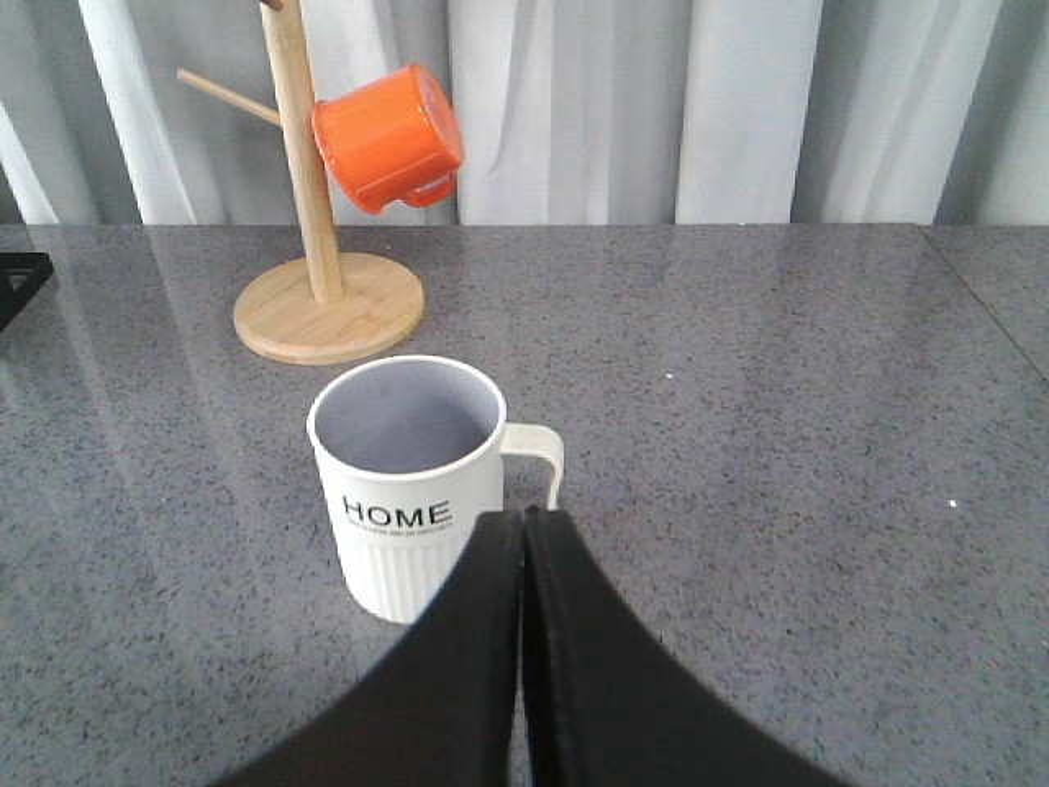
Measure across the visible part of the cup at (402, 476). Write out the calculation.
True size ~ 9.2 cm
Edge pixels: (335, 531), (502, 397)
Size in the image = sqrt((502 - 335)**2 + (531 - 397)**2) = 214 px
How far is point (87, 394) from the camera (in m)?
0.510
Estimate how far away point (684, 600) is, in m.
0.384
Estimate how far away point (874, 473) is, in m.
0.451
